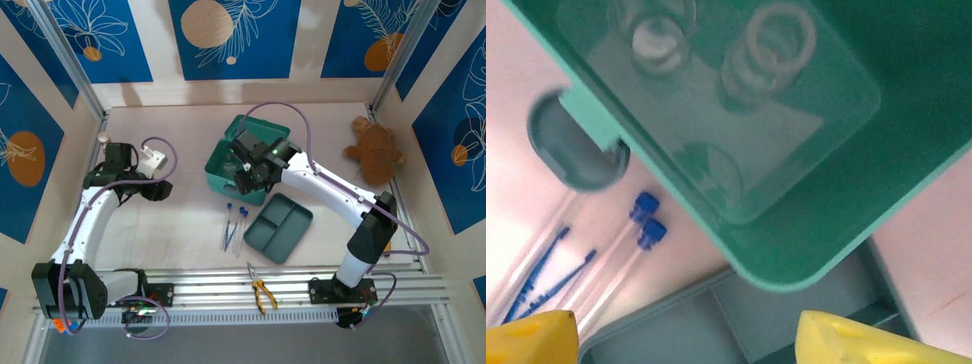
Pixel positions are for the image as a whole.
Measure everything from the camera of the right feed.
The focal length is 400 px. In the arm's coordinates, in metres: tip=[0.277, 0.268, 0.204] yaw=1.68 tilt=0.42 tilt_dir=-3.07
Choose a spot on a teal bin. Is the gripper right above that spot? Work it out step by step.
Teal bin: at (947, 38)
Going straight down, the gripper lands at: (682, 225)
Gap right in the picture ≈ 0.132 m
Gap up in the picture ≈ 0.105 m
Picture right, in the arm's axes = (cos(yaw), sin(yaw)) = (cos(1.68), sin(1.68)) = (-0.109, 0.994)
Picture up, in the arm's axes = (-sin(yaw), cos(yaw)) = (-0.994, -0.109)
Move = gap right × picture right + gap up × picture up = 0.132 × (-0.109, 0.994) + 0.105 × (-0.994, -0.109) = (-0.119, 0.120) m
Target = tip + move = (0.277, 0.268) + (-0.119, 0.120) = (0.158, 0.388) m
Length of the move = √((-0.119)² + 0.120²) = 0.169 m
Lined up (within 0.02 m)? 0.169 ≥ 0.02, so no
